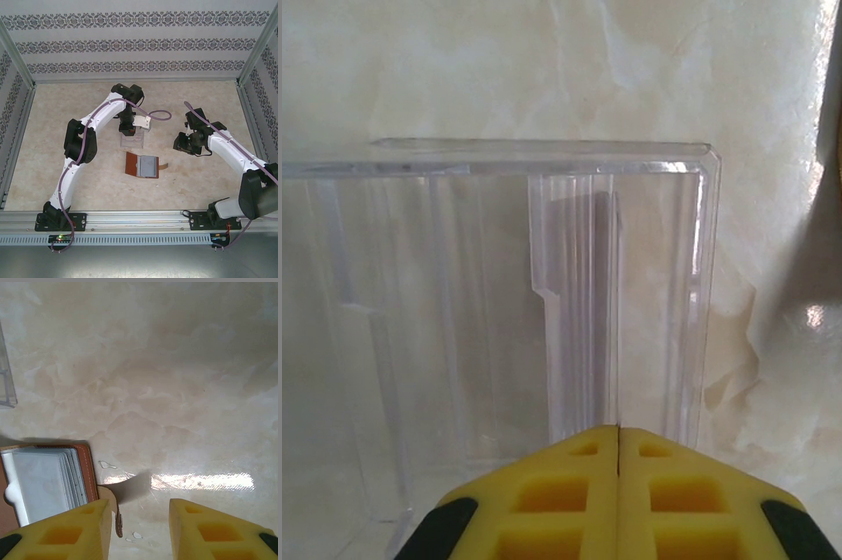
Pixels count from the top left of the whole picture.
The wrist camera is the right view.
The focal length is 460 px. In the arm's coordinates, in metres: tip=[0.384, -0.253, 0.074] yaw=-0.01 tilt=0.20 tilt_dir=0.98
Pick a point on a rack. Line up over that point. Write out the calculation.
Rack: pixel (484, 327)
Going straight down, the gripper lands at: (600, 339)
Error right in the picture ≈ -0.036 m
Error up in the picture ≈ 0.006 m
Picture right, in the arm's axes = (cos(yaw), sin(yaw)) = (cos(-0.01), sin(-0.01)) = (1.000, -0.010)
Picture up, in the arm's axes = (-sin(yaw), cos(yaw)) = (0.010, 1.000)
Move = error right × picture right + error up × picture up = -0.036 × (1.000, -0.010) + 0.006 × (0.010, 1.000) = (-0.036, 0.006) m
New position = tip + move = (0.384, -0.253) + (-0.036, 0.006) = (0.348, -0.247) m
Length of the move = √((-0.036)² + 0.006²) = 0.036 m
Lined up before the move (within 0.02 m)? 0.036 ≥ 0.02, so no
